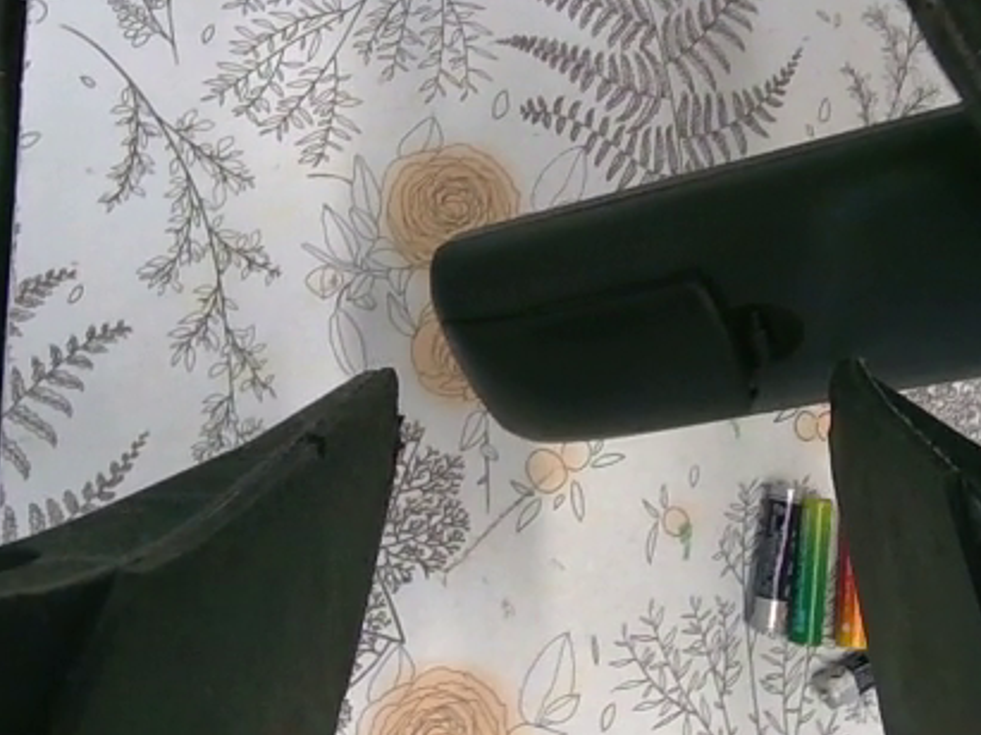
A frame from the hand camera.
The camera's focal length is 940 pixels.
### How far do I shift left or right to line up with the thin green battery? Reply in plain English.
Around 0.056 m to the right.

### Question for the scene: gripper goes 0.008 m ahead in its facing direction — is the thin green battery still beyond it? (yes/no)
yes

